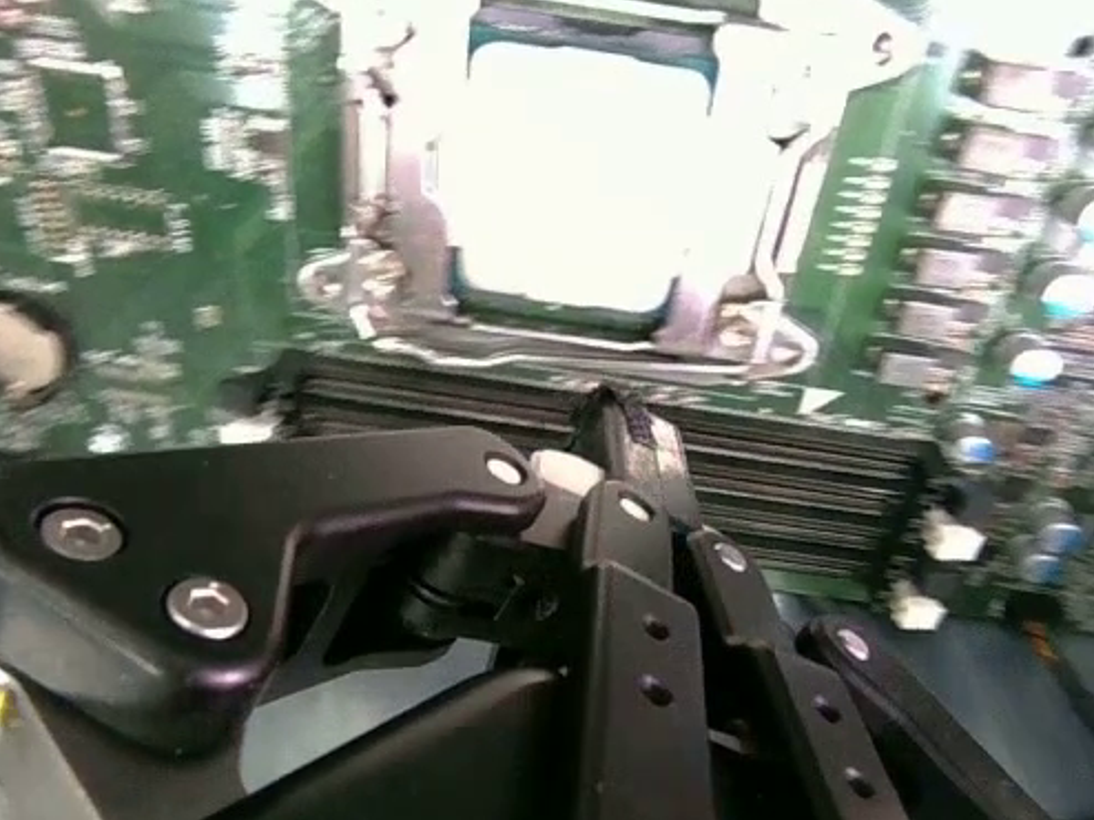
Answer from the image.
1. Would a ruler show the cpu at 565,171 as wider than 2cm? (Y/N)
Y
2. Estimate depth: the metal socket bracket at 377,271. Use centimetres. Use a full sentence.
Along the camera's viewing axis, the metal socket bracket at 377,271 is 16.9cm out.
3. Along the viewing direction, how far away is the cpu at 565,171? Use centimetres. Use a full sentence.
The cpu at 565,171 is at a depth of 15.3cm.
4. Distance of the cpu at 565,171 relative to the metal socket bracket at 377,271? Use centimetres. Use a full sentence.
As the crow flies, the metal socket bracket at 377,271 to the cpu at 565,171 is 4.2cm.
